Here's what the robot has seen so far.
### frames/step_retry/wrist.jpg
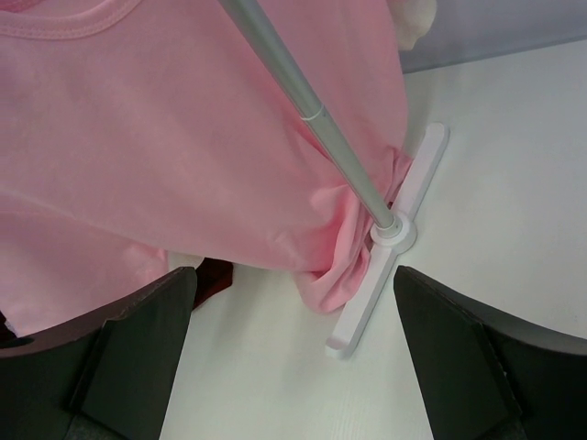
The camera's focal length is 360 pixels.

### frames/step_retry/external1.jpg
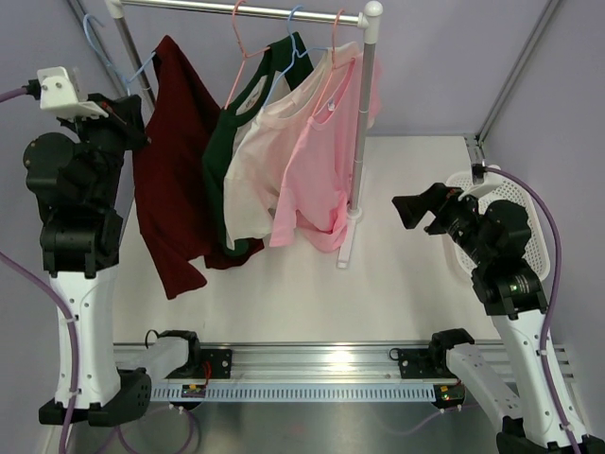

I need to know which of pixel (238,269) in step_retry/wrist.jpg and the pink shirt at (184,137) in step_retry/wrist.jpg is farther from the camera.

pixel (238,269) in step_retry/wrist.jpg

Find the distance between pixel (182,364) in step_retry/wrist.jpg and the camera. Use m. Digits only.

0.582

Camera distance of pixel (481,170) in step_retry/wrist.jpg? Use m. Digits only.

0.492

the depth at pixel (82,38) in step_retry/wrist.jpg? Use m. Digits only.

0.242

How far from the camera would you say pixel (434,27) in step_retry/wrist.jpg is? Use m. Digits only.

0.588

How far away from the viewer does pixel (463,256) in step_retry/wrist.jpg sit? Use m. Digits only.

0.451

